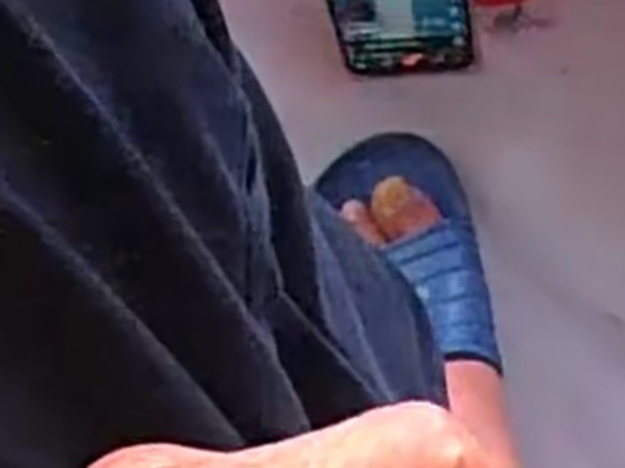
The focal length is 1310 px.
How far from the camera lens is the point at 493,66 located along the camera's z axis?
72.2 cm

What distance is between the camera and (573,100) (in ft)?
2.323

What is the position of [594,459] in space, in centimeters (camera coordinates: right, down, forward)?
(14.9, 11.9, 67.8)

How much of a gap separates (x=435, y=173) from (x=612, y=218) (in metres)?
0.100

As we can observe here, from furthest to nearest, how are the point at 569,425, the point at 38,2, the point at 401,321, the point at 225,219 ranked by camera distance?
the point at 569,425 > the point at 401,321 > the point at 225,219 > the point at 38,2

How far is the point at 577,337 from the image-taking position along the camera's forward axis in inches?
27.06

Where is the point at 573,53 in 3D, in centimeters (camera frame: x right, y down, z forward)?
(14.3, -9.9, 71.2)

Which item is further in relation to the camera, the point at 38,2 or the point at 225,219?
the point at 225,219

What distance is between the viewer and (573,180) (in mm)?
701

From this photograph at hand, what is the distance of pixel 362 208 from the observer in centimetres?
70.8

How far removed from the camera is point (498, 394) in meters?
0.659

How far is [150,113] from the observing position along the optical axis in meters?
0.263

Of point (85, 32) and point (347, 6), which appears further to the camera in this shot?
point (347, 6)

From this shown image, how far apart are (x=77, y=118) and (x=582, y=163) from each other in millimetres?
495

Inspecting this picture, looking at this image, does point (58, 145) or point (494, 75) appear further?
point (494, 75)

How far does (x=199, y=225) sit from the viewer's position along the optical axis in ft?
0.885

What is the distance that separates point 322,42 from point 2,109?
509 mm

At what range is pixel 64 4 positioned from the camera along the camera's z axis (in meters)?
0.247

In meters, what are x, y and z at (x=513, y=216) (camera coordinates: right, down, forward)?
(0.108, -0.010, 0.700)

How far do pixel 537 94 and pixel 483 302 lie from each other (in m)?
0.122

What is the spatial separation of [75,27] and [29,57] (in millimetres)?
14

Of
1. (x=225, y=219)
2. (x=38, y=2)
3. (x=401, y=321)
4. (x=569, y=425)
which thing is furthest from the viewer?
(x=569, y=425)

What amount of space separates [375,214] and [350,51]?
93 millimetres
